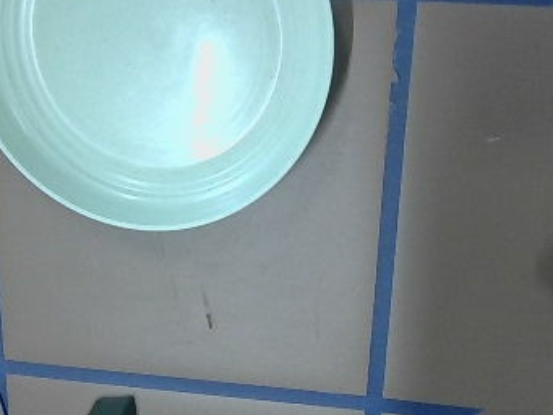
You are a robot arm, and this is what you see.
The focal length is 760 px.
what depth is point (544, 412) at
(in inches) 16.9 inches
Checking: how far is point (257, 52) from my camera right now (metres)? 0.398 metres
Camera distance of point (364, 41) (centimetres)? 39.4 centimetres
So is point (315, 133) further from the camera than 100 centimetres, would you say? Nope
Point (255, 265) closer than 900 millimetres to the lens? Yep
